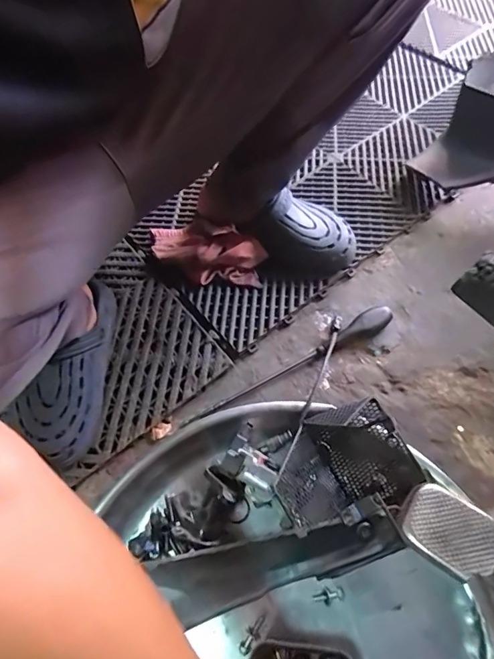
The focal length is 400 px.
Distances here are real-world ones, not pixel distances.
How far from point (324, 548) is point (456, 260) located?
487 mm

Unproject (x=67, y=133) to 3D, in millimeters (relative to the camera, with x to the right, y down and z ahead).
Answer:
(-156, -171, 351)

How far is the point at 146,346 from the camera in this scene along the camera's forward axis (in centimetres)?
58.4

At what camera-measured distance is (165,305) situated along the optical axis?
614 millimetres

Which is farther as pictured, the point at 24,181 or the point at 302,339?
the point at 302,339

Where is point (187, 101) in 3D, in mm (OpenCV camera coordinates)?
(-59, -228, 402)

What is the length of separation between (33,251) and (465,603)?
0.553 meters

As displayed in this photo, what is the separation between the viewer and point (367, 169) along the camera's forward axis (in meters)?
0.748

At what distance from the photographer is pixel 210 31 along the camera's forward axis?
1.208ft

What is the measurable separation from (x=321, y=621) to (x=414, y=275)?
1.604ft

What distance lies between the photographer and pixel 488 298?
0.895 ft

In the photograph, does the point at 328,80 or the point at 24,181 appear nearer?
the point at 24,181

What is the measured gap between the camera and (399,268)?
654 millimetres

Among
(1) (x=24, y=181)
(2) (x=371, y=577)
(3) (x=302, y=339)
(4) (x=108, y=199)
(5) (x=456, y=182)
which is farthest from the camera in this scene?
(5) (x=456, y=182)

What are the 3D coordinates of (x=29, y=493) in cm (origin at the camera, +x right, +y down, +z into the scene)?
(-10.2, 7.7, 18.9)

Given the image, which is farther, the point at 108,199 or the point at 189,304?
the point at 189,304

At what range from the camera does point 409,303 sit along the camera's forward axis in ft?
2.058

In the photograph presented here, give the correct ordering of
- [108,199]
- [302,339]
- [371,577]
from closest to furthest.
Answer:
[108,199], [371,577], [302,339]

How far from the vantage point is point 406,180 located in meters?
0.731

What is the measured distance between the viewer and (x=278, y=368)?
0.582 meters

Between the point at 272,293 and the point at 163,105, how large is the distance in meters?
0.305

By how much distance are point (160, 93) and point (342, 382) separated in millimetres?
411

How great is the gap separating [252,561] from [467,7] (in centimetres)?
135.9
